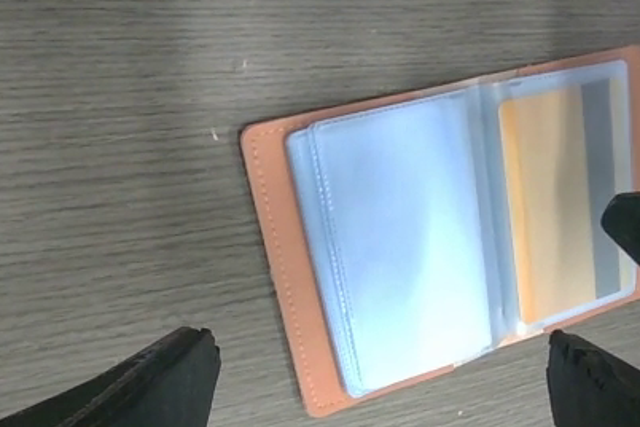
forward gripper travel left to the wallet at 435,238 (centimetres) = 6.8
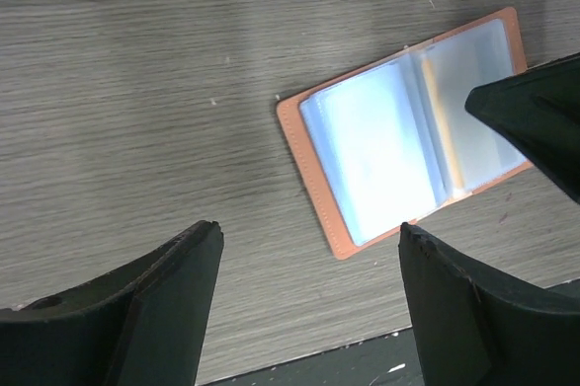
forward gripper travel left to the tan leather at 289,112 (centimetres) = 8.7
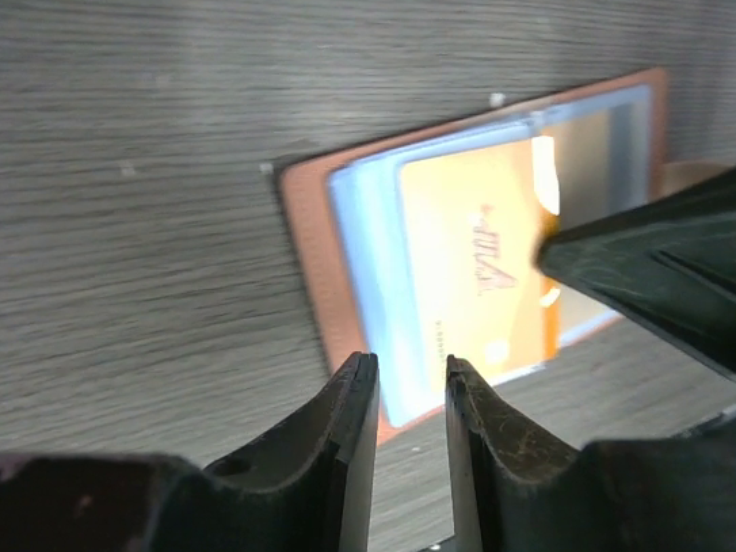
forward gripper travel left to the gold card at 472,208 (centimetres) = 5.4
